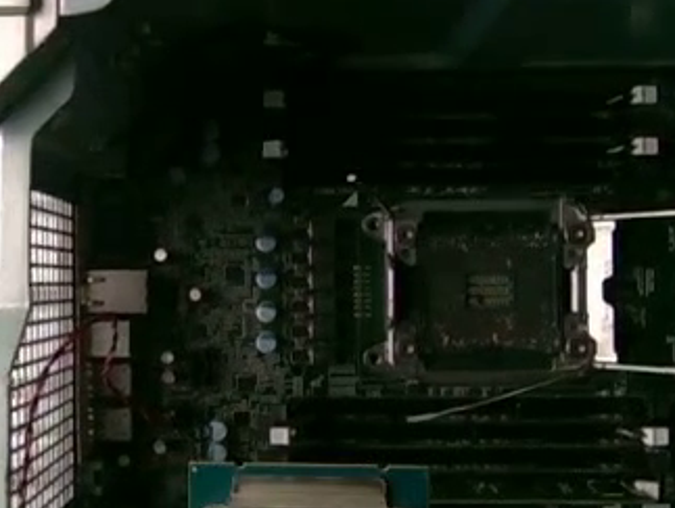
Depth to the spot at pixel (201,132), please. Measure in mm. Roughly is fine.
343
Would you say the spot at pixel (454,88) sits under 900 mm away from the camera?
yes
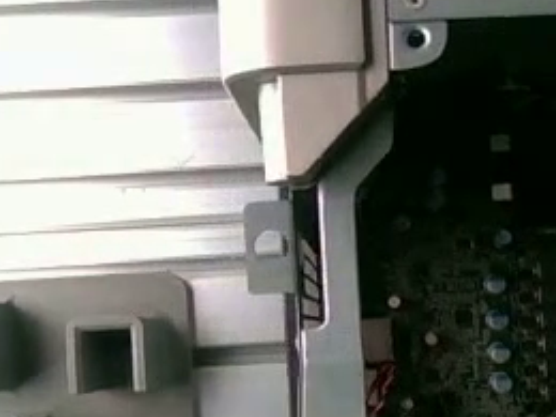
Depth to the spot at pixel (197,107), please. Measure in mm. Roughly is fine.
394
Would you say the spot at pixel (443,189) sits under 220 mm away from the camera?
no
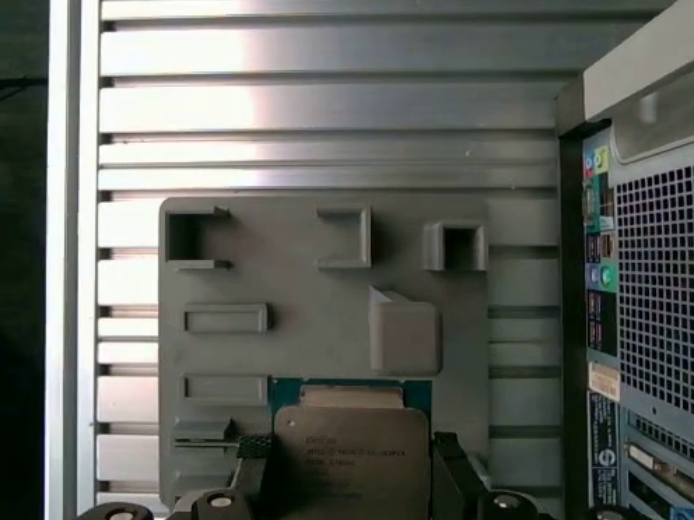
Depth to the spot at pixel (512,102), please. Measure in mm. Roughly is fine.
376
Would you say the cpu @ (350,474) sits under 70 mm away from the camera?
no
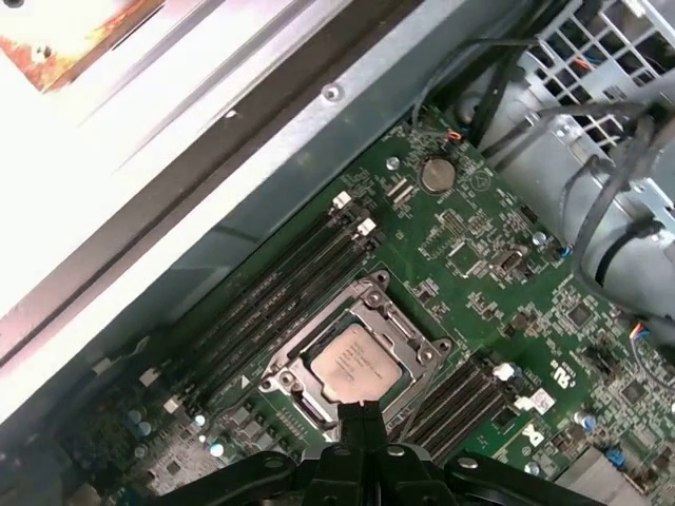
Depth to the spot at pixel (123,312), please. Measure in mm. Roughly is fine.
104
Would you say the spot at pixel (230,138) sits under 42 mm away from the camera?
no
